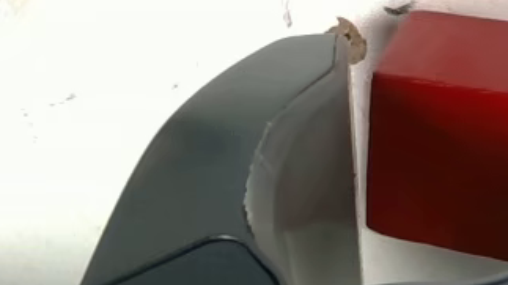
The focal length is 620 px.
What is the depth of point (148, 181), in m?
0.085
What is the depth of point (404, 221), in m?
0.129
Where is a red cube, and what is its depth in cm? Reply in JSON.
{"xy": [474, 131], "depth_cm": 11.6}
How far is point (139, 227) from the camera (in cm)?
7.8
